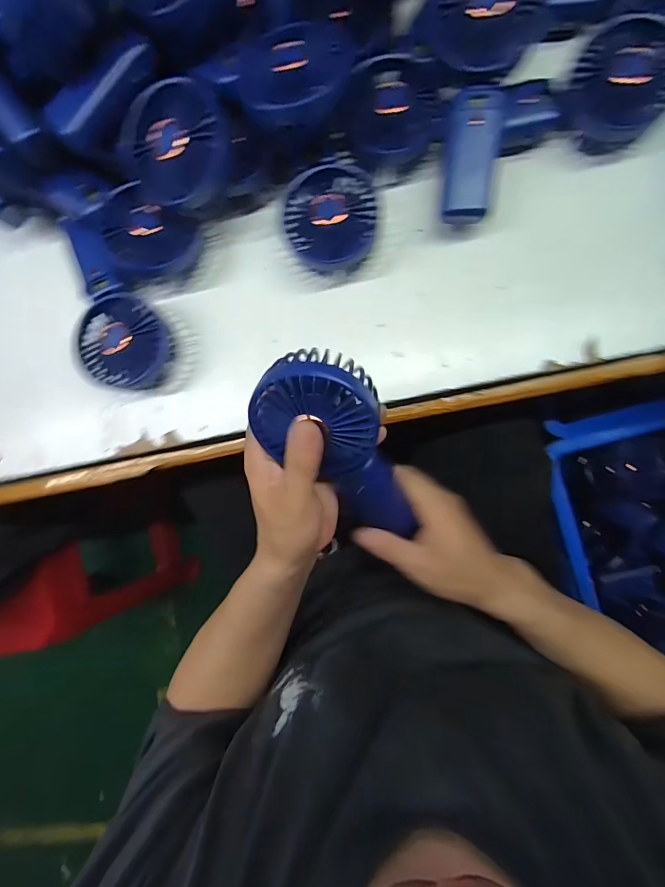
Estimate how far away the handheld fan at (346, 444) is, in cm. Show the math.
Endpoints: (257, 384), (418, 525)
Physical size: about 15.2 cm
Size in the image = sqrt((418 - 257)^2 + (525 - 384)^2) = 214 px
Focal length: about 390 px
Depth = focal length * physical size / size in the image = 390 * 15.2 / 214 = 27.7 cm
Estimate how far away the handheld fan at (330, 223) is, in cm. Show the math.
Endpoints: (330, 157), (330, 275)
Physical size: about 10.4 cm
Size in the image = 275 - 157 = 118 px
Depth = focal length * physical size / size in the image = 390 * 10.4 / 118 = 34.4 cm
